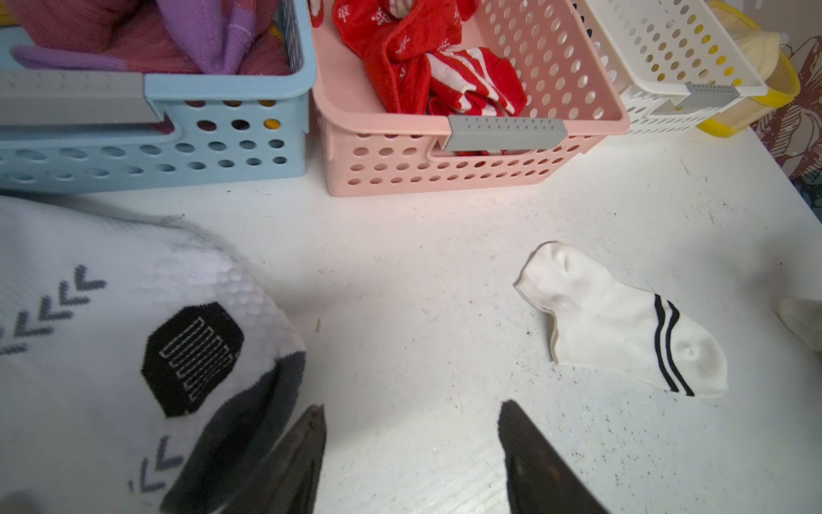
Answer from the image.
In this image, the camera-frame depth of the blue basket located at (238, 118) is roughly 14.1 cm.
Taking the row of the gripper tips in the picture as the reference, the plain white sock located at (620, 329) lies above it.
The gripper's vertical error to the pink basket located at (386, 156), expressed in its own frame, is 5.8 cm up.
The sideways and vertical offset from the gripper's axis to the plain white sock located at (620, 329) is 17.7 cm to the right and 7.5 cm down.
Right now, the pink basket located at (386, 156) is 12.9 cm from the gripper tips.
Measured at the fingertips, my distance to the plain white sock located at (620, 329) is 22.9 cm.
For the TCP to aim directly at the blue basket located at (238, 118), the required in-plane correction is 8.4 cm to the left and 7.8 cm up.
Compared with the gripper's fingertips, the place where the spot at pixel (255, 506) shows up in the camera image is lower.
